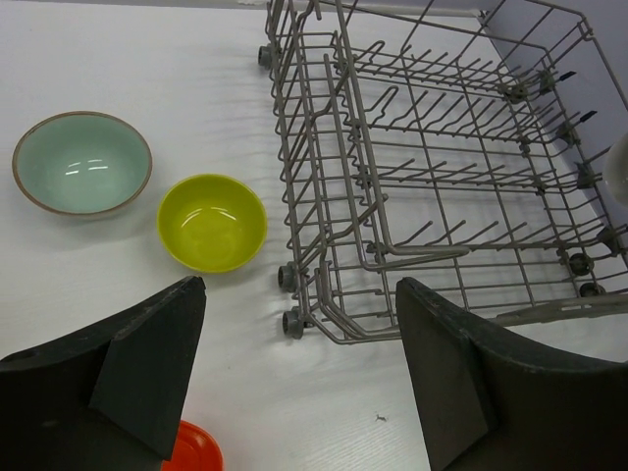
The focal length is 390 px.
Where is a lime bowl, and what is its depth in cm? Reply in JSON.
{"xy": [211, 222], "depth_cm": 44.4}
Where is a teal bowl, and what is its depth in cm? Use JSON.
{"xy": [82, 163], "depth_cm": 40.7}
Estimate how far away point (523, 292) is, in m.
0.539
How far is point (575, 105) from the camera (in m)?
0.717
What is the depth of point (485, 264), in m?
0.533
